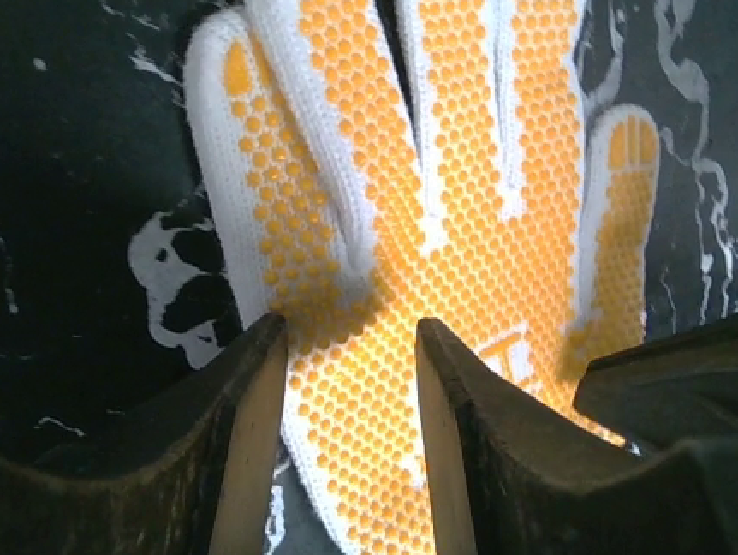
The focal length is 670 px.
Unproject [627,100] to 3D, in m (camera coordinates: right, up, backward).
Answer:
(0.078, 0.054, -0.202)

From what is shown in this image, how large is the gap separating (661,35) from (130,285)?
0.172 metres

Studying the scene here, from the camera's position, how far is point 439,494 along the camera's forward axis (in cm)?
11.3

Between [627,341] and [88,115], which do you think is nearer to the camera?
[88,115]

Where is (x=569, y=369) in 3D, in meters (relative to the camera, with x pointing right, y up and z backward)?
(0.061, -0.028, -0.207)

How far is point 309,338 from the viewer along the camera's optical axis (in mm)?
151

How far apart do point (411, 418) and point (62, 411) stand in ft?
0.275

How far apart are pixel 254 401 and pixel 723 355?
123 mm

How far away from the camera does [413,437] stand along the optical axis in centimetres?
17.7

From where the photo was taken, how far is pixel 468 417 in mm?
91

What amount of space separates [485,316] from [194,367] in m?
0.077

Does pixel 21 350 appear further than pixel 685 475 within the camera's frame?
Yes

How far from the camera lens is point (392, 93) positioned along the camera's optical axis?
0.474ft

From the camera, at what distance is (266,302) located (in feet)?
0.471

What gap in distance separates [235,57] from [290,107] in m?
0.015

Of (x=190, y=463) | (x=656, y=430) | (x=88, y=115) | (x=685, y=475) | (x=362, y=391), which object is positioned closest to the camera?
(x=685, y=475)

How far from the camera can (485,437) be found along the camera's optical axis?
0.082m

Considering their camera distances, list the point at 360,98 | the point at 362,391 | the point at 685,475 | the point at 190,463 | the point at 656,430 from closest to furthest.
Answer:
the point at 685,475 < the point at 190,463 < the point at 360,98 < the point at 362,391 < the point at 656,430

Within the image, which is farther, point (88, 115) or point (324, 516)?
point (324, 516)

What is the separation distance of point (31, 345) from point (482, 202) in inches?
4.18

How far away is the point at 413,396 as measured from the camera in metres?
0.173

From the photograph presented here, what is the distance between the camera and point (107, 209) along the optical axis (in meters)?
0.126

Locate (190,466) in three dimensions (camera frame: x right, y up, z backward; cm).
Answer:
(-1.9, -2.0, -7.2)
